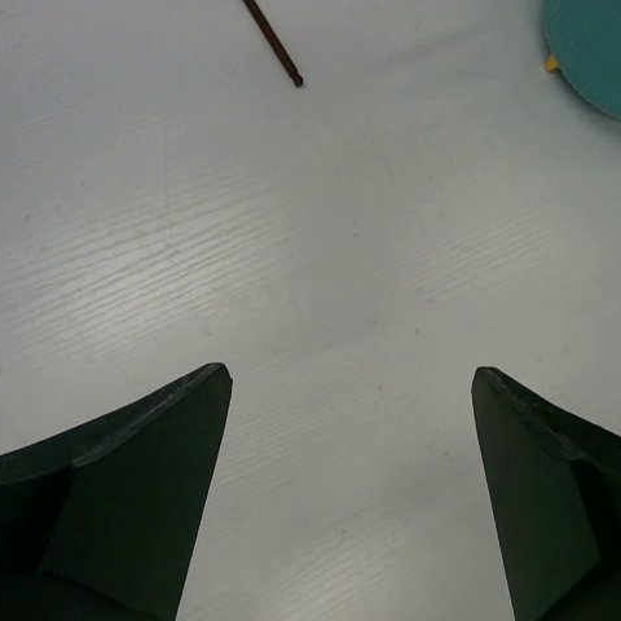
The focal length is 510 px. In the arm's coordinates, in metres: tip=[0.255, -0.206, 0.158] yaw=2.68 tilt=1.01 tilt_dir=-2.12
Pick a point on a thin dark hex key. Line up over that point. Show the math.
Thin dark hex key: at (272, 38)
Where the gripper would land: (323, 378)
Gap right in the image ~ -0.035 m
Gap up in the image ~ 0.200 m
Image right, in the arm's axes = (cos(yaw), sin(yaw)) = (cos(2.68), sin(2.68)) = (-0.895, 0.445)
Image up, in the arm's axes = (-sin(yaw), cos(yaw)) = (-0.445, -0.895)
Move = gap right * image right + gap up * image up = -0.035 * (-0.895, 0.445) + 0.200 * (-0.445, -0.895) = (-0.058, -0.195) m
Target = tip + move = (0.255, -0.206) + (-0.058, -0.195) = (0.197, -0.401) m
Length of the move = sqrt((-0.058)**2 + (-0.195)**2) = 0.203 m
Lined up to begin with (within 0.02 m)? 0.203 >= 0.02, so no
